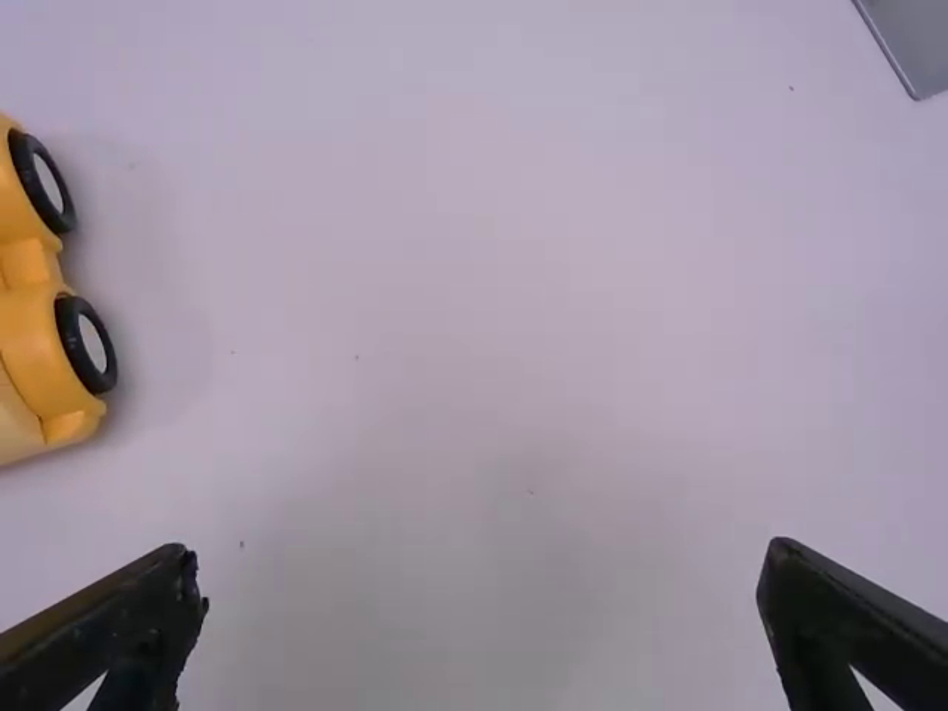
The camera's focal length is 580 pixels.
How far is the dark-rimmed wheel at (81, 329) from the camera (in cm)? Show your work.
Actual size ≈ 2.5 cm
Edges: (67, 295), (106, 391)
Size in the image = √((106 − 67)² + (391 − 295)²) = 104 px
Depth = focal length × actual size / size in the image = 580 × 2.5 / 104 = 13.9 cm
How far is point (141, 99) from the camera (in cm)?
18.1
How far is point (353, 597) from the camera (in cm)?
16.5
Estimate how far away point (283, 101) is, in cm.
19.2
